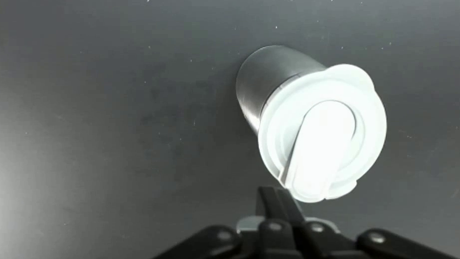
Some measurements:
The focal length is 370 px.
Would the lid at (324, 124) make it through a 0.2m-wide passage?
Yep.
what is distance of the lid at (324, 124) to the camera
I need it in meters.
0.245m.
